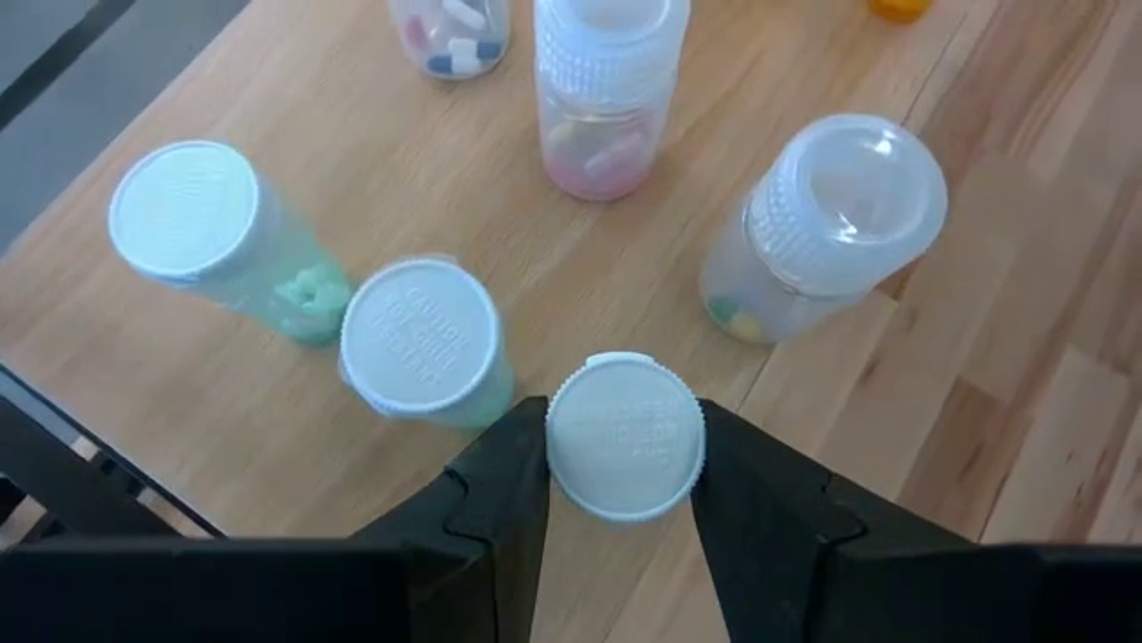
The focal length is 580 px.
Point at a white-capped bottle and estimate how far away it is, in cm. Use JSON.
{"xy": [609, 43], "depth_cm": 11.3}
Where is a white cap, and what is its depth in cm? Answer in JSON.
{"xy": [625, 411], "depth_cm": 9.2}
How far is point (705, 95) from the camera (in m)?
0.18
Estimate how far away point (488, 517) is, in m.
0.06
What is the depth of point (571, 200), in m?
0.17
